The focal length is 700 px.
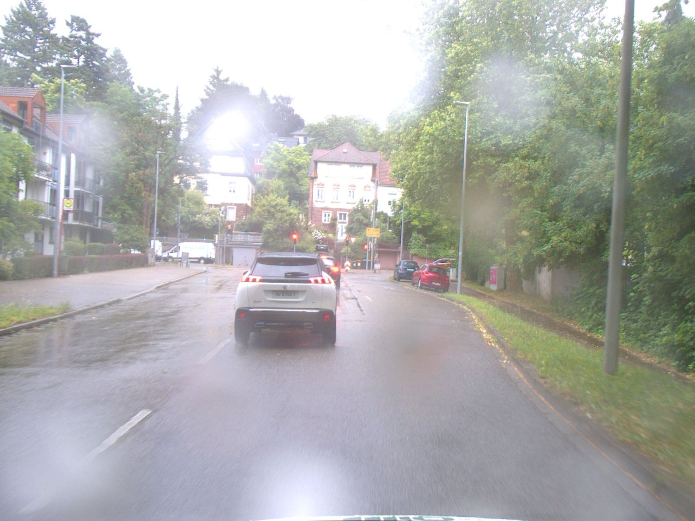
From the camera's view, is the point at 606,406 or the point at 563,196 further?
the point at 563,196

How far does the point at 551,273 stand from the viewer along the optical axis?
38.2 meters

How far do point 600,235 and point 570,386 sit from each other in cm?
2365

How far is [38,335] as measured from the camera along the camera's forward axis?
47.0 ft

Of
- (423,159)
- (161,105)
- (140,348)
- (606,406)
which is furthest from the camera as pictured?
(161,105)

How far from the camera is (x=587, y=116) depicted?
28.9 m

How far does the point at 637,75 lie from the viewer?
26.2 ft

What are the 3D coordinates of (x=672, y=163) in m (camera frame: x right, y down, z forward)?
(9.81, -2.79, 20.94)

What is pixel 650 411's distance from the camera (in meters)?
6.17

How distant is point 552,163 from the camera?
1194 inches

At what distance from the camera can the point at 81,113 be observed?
2721 inches

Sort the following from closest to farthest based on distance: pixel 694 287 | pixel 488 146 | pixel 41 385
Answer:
pixel 41 385 < pixel 694 287 < pixel 488 146

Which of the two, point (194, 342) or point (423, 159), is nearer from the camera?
point (194, 342)

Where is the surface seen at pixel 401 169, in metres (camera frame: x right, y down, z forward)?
(3.00, -4.81, 39.05)

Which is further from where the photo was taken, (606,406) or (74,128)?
(74,128)

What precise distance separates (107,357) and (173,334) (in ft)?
4.35

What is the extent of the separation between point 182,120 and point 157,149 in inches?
136

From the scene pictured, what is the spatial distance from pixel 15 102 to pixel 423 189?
30.7 metres

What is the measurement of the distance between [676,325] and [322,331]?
14025mm

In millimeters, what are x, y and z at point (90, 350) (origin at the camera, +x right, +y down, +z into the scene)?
(-3921, 1310, 10805)

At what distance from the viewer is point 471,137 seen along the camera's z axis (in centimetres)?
3371

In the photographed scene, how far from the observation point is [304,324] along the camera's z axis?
11359 millimetres

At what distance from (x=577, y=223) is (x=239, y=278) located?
20.4 metres
